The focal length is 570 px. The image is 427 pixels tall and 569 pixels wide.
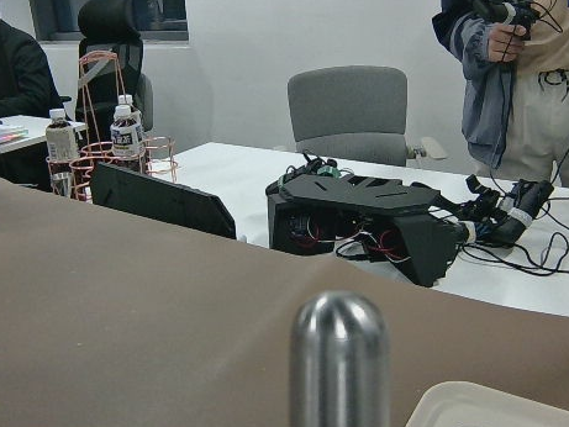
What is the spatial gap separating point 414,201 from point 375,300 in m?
0.248

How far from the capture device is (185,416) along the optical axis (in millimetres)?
489

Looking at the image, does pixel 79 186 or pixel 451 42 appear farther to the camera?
pixel 451 42

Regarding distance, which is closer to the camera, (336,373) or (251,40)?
(336,373)

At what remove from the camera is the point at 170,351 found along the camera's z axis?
22.66 inches

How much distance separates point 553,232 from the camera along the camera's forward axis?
1008 millimetres

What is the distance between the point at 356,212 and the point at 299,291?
0.287 metres

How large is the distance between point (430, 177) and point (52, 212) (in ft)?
2.617

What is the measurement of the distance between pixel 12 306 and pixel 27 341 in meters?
0.090

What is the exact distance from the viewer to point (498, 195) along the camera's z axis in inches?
39.00

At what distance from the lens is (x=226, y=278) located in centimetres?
71.0

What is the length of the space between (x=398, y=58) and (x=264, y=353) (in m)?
2.136

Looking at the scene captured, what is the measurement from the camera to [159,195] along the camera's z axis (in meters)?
0.934

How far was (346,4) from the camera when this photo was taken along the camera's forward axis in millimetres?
2503

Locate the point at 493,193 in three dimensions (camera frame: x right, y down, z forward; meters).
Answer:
(0.364, -0.036, 0.994)

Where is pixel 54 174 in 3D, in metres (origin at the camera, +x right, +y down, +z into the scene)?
(-0.473, -0.081, 1.177)

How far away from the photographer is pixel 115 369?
55.4 centimetres

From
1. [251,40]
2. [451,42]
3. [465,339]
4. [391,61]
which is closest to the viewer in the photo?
[465,339]

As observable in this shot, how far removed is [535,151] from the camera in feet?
4.684

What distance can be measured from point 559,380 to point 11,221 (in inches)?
32.13

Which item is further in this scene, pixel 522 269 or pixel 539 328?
pixel 522 269

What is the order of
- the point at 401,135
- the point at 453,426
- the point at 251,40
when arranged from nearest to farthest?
the point at 453,426
the point at 401,135
the point at 251,40

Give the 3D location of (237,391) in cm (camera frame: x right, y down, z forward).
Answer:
(-4.1, 15.7, 51.5)
